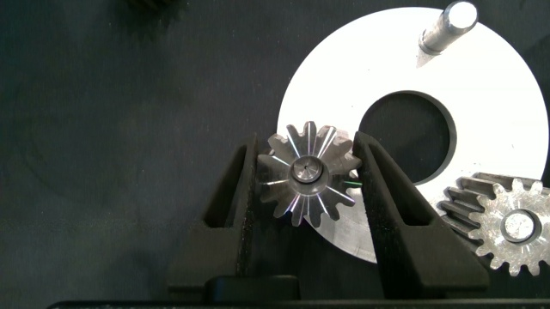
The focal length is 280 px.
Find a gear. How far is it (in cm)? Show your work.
Location: (497, 210)
Edges: (495, 175), (495, 269)
Span in pixels = 269 - 175 = 94 px
Real span ~ 4.1 cm
Depth = focal length * real span / span in pixels = 280 * 4.1 / 94 = 12.2 cm
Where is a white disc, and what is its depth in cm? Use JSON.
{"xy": [367, 63], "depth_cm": 14.5}
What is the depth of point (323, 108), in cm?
14.8
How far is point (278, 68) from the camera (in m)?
0.16
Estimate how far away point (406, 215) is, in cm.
8.7
